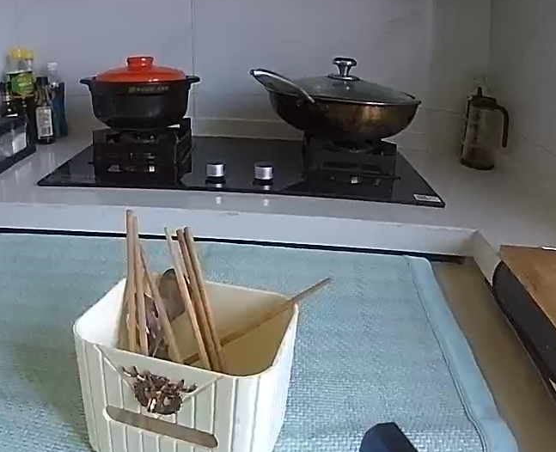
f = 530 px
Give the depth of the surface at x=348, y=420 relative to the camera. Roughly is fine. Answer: 50 centimeters.
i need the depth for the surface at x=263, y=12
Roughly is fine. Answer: 128 centimeters.
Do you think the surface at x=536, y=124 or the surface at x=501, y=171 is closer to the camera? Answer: The surface at x=536, y=124.
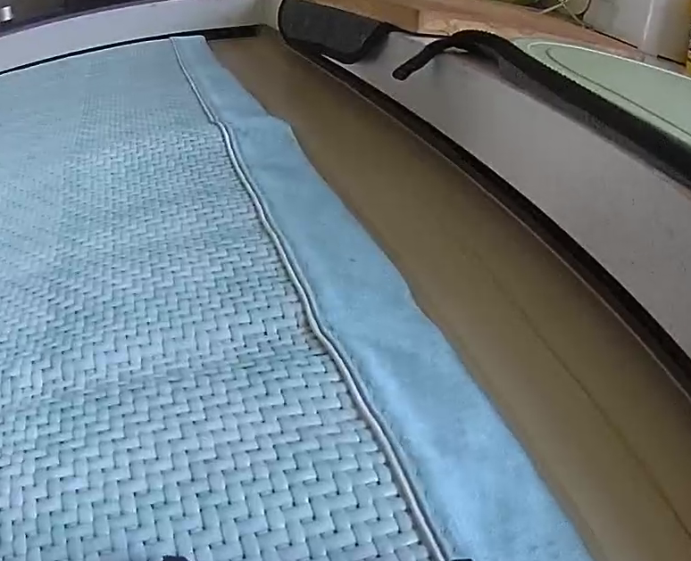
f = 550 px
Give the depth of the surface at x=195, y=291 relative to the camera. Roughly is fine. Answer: 20 centimeters.
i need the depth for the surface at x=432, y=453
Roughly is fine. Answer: 15 centimeters.
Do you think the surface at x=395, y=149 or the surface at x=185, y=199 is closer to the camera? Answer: The surface at x=185, y=199.
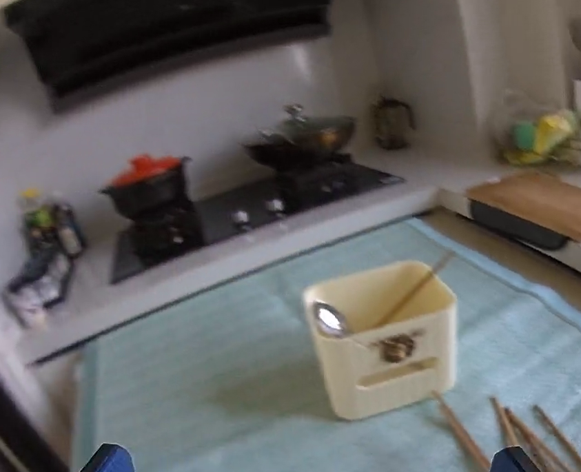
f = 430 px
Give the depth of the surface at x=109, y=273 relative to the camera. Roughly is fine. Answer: 99 centimeters.
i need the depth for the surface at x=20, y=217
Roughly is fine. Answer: 108 centimeters.
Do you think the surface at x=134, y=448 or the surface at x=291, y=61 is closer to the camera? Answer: The surface at x=134, y=448.
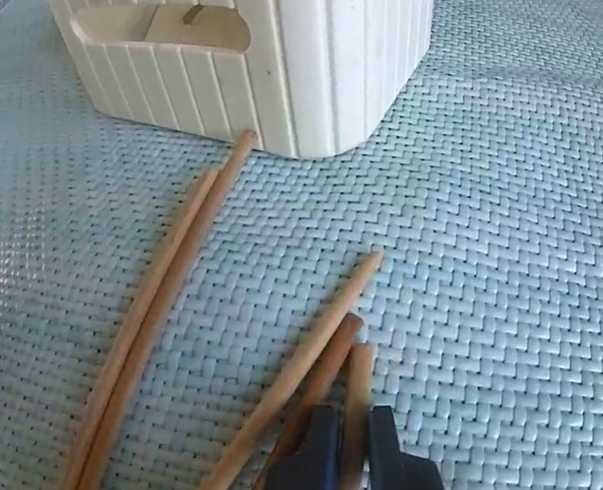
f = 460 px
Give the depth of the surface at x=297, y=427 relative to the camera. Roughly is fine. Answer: 12 centimeters.
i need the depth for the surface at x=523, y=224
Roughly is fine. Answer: 16 centimeters.
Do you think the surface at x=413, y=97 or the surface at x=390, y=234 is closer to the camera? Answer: The surface at x=390, y=234.
